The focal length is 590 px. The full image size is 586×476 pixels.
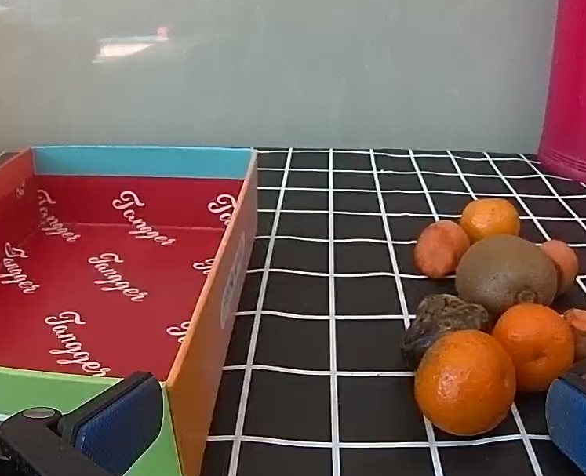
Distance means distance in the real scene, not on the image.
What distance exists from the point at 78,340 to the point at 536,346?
0.718 ft

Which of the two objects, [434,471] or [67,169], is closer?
[434,471]

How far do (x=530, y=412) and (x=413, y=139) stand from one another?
0.419 meters

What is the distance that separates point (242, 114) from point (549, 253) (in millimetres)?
385

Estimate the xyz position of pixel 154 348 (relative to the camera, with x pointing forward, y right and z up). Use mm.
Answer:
(277, -68, -53)

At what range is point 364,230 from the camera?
0.409 m

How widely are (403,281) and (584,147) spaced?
0.912ft

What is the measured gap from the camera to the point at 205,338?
217mm

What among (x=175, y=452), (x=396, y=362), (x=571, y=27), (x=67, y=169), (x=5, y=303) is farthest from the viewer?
(x=571, y=27)

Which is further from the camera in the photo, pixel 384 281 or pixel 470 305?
pixel 384 281

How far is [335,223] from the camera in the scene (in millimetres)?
421

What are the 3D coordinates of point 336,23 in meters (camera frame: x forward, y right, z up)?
(0.565, 0.041, 0.218)

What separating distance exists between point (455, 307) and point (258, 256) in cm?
15.1

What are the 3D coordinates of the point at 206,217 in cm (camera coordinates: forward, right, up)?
(40.0, -5.9, 1.4)

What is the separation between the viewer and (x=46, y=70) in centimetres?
59.7

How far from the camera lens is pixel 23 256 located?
1.188ft

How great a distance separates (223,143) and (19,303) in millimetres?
352

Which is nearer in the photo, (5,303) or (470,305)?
(470,305)

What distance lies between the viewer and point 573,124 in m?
0.499

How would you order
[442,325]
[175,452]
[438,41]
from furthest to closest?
[438,41], [442,325], [175,452]

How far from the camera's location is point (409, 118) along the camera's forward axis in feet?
1.968

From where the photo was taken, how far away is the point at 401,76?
1.915 ft

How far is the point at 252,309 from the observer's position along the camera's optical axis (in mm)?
315
